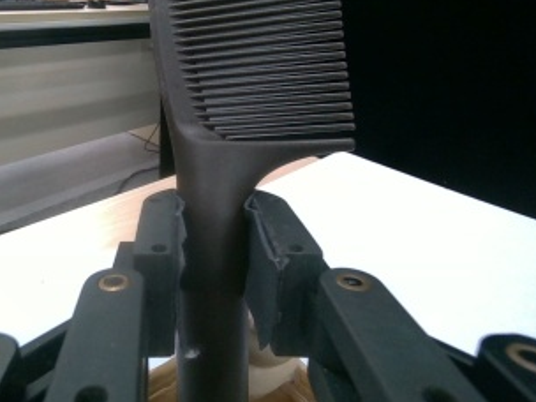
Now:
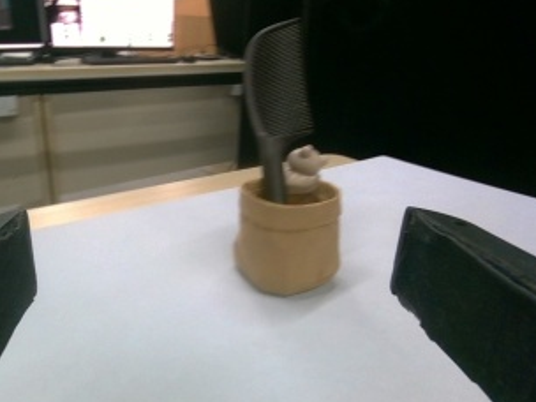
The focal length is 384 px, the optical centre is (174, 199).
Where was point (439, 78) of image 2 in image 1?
[393, 36]
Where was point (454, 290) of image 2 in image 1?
on the gripper
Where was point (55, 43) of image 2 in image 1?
out of view
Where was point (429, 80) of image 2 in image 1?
[380, 38]
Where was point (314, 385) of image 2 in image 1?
out of view
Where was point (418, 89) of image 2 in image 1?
[367, 49]
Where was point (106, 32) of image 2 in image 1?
out of view
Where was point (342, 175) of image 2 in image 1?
[298, 196]
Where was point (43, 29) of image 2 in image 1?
out of view
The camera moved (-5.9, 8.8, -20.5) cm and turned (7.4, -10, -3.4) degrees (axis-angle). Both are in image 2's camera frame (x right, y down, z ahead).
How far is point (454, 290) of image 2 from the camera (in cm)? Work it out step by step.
In image 1: it moves with the camera, so can't triangulate
Depth by eye ~ 7.4 cm
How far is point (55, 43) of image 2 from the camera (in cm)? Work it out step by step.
In image 1: out of view, so can't triangulate
Depth by eye ~ 163.7 cm
